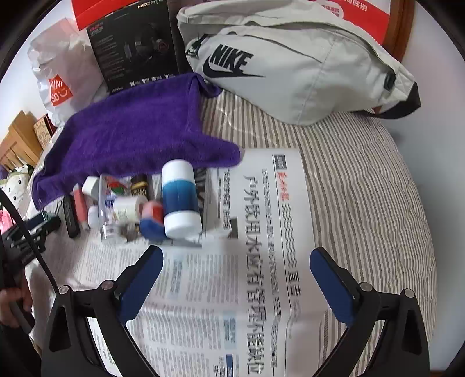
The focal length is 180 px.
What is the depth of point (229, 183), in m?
0.202
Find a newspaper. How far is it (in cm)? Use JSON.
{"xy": [261, 232], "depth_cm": 17.5}
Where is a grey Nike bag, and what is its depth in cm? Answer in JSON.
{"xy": [291, 64], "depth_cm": 17.0}
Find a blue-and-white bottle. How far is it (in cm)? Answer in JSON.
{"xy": [180, 197], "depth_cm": 16.0}
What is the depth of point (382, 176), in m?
0.214
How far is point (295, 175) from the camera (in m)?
0.197
